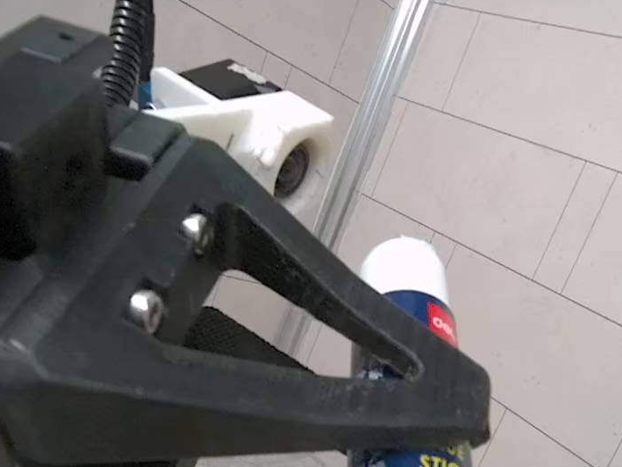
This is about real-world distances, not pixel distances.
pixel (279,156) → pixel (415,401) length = 10.1 cm
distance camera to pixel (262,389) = 9.9 cm
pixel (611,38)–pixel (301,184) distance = 57.8 cm
